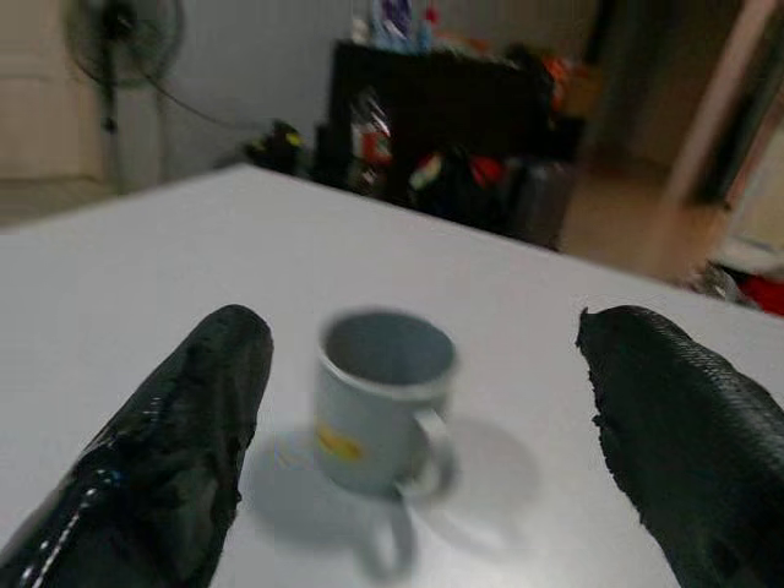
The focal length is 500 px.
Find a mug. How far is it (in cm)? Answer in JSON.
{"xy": [387, 364], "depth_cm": 30.1}
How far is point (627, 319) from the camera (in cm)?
8.6
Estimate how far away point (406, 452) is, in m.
0.262
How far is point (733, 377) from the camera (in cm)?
6.9
